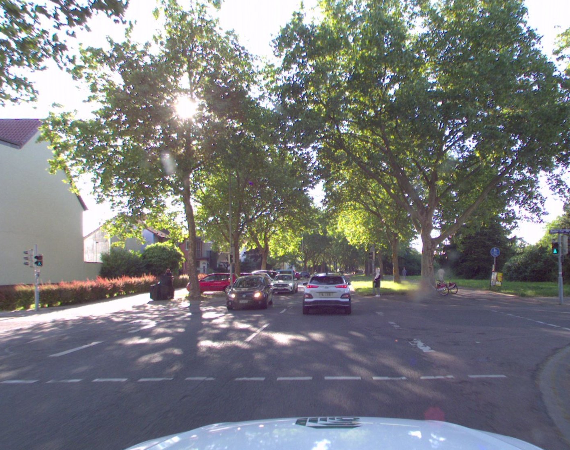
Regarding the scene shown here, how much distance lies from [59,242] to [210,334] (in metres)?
26.5

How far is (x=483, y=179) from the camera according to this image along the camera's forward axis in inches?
1097

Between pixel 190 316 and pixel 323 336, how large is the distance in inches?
288

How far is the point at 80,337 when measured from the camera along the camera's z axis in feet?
34.7

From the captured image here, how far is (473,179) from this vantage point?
24024 millimetres

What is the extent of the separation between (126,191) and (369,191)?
20.1m

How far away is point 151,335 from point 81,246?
91.7 ft

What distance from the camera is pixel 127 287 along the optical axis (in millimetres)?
28350

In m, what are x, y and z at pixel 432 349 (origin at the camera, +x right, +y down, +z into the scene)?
(2.92, 2.42, 7.28)

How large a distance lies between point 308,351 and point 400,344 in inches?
80.1

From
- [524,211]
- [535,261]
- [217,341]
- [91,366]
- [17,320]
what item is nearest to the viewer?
[91,366]

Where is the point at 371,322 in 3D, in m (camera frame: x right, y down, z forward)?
(2.65, 2.93, 11.44)

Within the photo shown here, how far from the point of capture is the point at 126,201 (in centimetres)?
2459

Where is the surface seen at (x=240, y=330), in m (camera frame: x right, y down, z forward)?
(-1.20, 2.87, 10.73)

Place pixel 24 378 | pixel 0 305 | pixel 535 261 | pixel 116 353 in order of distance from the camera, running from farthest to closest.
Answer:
pixel 535 261 → pixel 0 305 → pixel 116 353 → pixel 24 378

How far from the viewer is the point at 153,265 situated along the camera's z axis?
40449 millimetres

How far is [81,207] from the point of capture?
35.2 m

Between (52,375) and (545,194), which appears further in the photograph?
(545,194)

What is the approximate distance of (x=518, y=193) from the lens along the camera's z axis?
23.8 meters

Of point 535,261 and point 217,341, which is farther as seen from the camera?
point 535,261

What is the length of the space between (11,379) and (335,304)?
30.5 ft

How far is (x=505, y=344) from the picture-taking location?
763 cm

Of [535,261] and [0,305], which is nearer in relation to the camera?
[0,305]
